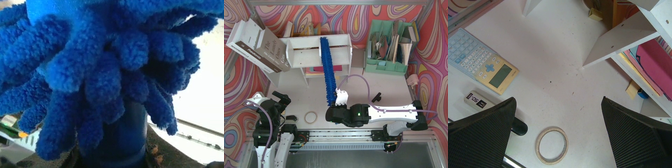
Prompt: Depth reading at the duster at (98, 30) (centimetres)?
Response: 7.0cm

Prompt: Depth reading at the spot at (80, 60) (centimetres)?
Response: 6.5cm

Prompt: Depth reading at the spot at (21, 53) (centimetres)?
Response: 6.9cm

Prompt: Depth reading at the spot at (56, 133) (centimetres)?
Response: 7.1cm

